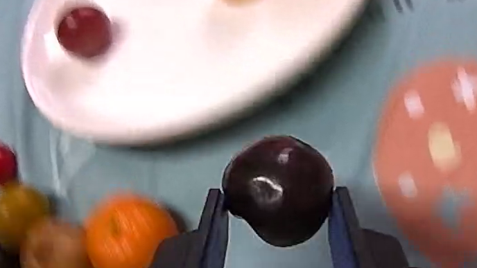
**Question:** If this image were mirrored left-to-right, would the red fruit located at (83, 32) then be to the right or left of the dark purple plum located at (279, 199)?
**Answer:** right

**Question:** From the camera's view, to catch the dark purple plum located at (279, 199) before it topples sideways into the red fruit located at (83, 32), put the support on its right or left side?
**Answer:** left

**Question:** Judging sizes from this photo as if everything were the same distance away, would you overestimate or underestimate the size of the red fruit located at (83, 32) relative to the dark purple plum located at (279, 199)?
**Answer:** underestimate

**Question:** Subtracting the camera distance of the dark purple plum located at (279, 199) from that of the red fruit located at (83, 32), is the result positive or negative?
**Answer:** positive

